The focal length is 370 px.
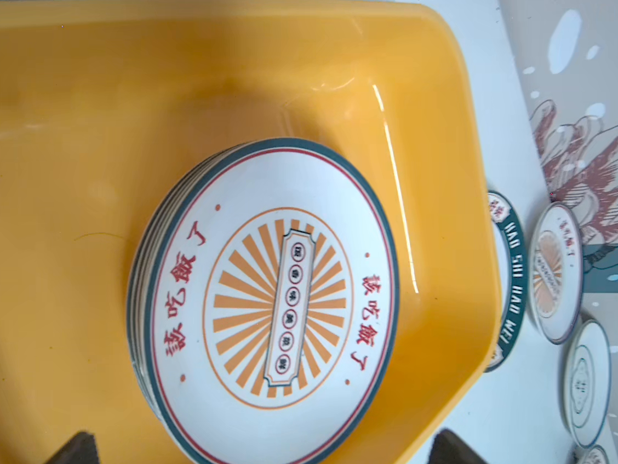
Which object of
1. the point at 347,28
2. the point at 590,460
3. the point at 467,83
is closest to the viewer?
the point at 347,28

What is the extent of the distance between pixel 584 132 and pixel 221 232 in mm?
539

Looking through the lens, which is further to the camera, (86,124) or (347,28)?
(347,28)

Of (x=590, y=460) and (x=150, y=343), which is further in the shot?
(x=590, y=460)

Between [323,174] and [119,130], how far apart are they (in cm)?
11.7

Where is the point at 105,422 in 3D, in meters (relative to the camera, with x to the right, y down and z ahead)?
(-0.109, 0.095, 0.182)

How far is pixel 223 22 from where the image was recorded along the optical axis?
160 millimetres

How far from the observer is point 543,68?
0.51 metres

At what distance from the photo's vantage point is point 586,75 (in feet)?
1.62

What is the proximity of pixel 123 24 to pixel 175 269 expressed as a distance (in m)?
0.10

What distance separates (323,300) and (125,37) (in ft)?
0.56

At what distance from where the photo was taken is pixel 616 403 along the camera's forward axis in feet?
2.42

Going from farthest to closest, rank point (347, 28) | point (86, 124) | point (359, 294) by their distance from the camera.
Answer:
point (359, 294) → point (347, 28) → point (86, 124)

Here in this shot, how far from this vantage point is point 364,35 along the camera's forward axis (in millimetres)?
245

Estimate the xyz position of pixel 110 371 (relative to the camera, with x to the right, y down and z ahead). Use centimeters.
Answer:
(-10.7, 7.0, 18.4)

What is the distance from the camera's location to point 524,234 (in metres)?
0.52

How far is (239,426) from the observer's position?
0.19 metres

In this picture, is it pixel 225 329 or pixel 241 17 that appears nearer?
pixel 241 17

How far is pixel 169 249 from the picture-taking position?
0.16 meters

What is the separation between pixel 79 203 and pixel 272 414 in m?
0.15

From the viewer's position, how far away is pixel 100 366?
181 mm

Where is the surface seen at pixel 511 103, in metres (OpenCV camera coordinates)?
(0.250, -0.151, 0.505)

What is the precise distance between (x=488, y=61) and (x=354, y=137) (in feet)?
0.85
